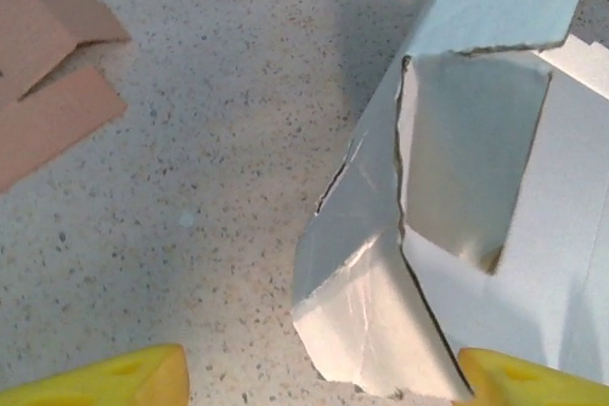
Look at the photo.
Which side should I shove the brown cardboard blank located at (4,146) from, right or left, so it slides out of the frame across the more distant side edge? left
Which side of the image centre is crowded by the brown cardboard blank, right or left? left
